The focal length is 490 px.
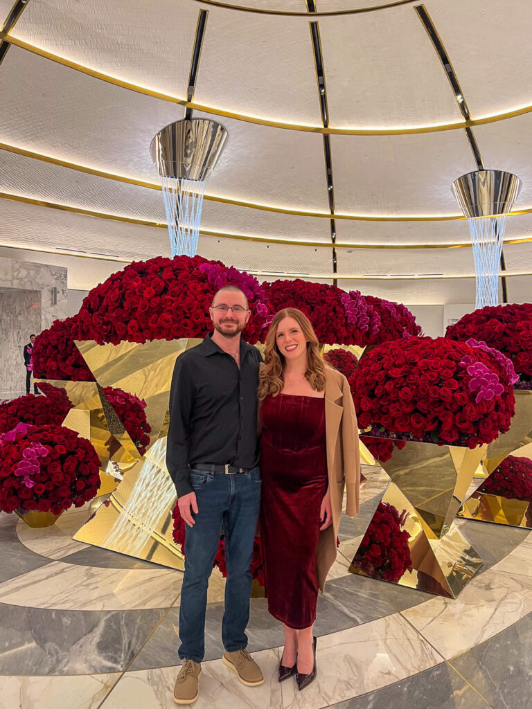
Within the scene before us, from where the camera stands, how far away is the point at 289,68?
6539mm

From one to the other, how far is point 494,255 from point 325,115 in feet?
11.1

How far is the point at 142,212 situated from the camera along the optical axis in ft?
33.3

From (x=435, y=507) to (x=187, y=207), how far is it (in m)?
4.65

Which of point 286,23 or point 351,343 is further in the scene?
point 286,23

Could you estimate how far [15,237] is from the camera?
965 centimetres

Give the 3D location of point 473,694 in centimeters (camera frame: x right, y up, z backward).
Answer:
(75, -123, -177)

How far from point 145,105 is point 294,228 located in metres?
5.00

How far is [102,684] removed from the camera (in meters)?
1.78

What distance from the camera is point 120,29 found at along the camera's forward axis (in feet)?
18.7

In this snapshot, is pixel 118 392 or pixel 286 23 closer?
pixel 118 392

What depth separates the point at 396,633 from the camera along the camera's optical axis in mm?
2166

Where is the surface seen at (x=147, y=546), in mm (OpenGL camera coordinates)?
(-715, -1164, -2961)

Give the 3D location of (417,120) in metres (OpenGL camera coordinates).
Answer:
(2.35, 3.63, -7.59)

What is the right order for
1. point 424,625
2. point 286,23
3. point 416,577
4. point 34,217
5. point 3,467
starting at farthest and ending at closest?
point 34,217 > point 286,23 > point 3,467 > point 416,577 > point 424,625

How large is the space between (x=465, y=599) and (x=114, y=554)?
6.65 feet

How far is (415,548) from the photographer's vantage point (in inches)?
109

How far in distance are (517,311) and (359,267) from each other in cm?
980

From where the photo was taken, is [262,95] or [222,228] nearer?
[262,95]

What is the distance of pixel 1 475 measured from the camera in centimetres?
316

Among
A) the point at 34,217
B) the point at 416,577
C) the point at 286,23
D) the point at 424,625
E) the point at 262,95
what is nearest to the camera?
the point at 424,625

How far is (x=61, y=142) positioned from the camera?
25.4ft

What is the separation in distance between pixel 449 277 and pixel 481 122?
20.9 feet
